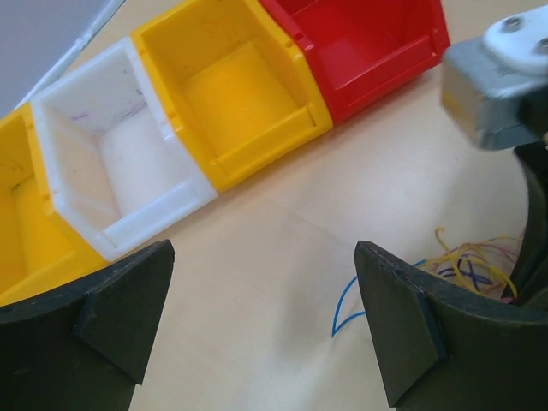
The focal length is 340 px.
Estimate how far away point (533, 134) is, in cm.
11.0
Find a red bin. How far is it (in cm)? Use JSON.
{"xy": [364, 47], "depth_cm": 34.8}
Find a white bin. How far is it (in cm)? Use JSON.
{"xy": [124, 179], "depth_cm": 36.6}
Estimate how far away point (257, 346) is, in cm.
28.0
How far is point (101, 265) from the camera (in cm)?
31.2
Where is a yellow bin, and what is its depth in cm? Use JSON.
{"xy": [235, 83], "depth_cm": 37.2}
